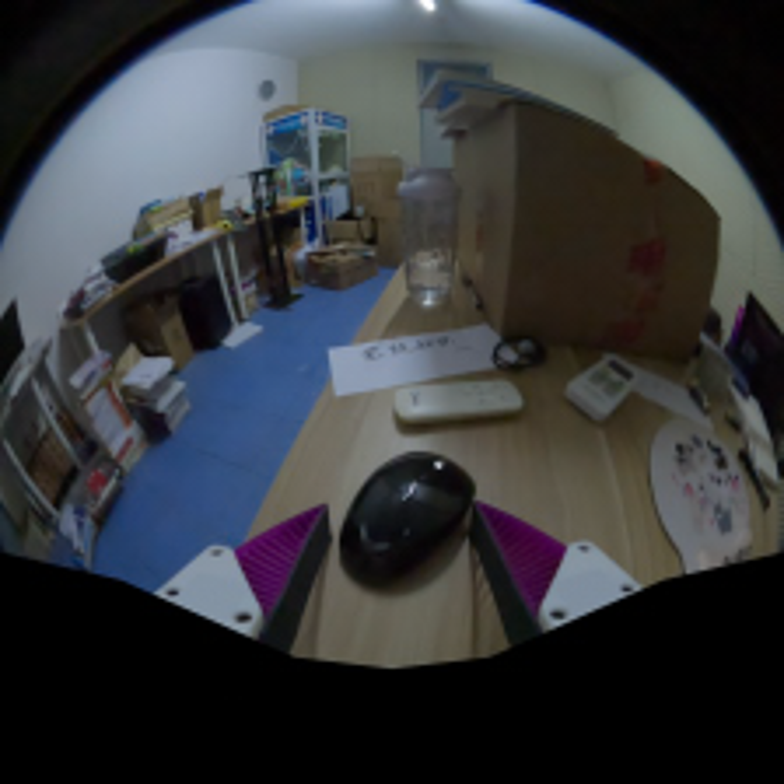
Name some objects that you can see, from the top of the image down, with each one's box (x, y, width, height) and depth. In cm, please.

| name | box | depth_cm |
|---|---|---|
| large cardboard box | [350, 158, 52, 59] | 254.0 |
| clear plastic bottle | [399, 168, 59, 140] | 34.9 |
| large cardboard box | [189, 189, 35, 42] | 161.2 |
| large cardboard box | [326, 217, 48, 28] | 275.1 |
| large cardboard box | [374, 217, 28, 49] | 285.2 |
| large cardboard box | [304, 245, 74, 45] | 234.3 |
| large cardboard box | [122, 294, 70, 77] | 141.7 |
| white paper sheet | [329, 326, 171, 70] | 34.3 |
| white calculator | [567, 357, 70, 63] | 27.8 |
| book stack | [122, 357, 67, 84] | 111.3 |
| white paper sheet | [122, 357, 53, 31] | 109.2 |
| white remote control | [396, 382, 129, 42] | 27.4 |
| black computer mouse | [340, 452, 136, 132] | 17.0 |

